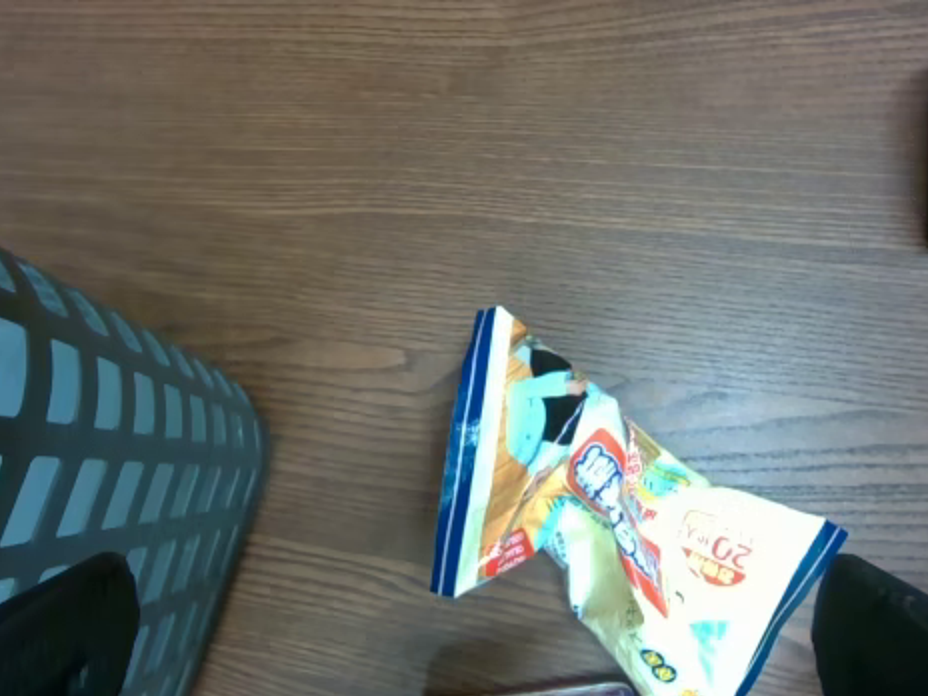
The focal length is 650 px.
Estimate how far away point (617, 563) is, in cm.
29.8
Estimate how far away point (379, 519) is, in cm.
38.2
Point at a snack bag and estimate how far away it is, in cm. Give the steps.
Location: (695, 561)
Edges: (450, 438), (772, 643)
Span in the image = √((772 - 450)² + (643 - 438)²) = 382 px
Physical span ≈ 18.2 cm
Distance = focal length · physical span / span in the image = 650 · 18.2 / 382 = 31.0 cm
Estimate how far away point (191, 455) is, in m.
0.281
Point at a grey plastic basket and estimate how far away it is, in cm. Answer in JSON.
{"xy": [43, 441], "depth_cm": 18.4}
